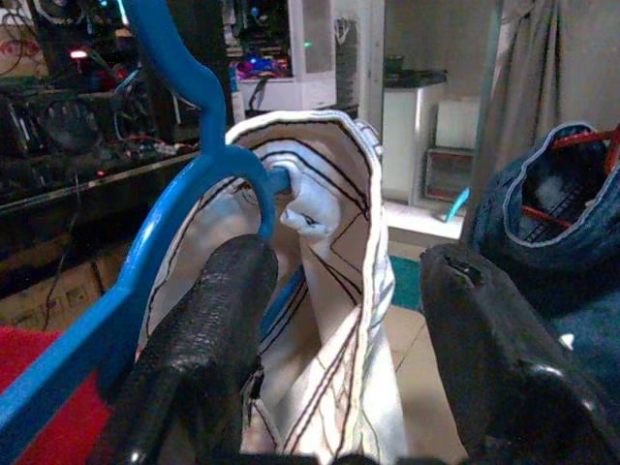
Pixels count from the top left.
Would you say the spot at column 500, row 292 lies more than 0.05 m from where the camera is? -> Yes
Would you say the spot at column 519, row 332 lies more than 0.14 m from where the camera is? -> No
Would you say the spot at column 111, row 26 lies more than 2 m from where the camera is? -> No
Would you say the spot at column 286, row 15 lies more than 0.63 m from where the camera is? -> Yes
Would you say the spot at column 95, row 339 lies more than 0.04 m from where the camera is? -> Yes
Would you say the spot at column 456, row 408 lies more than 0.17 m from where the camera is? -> No
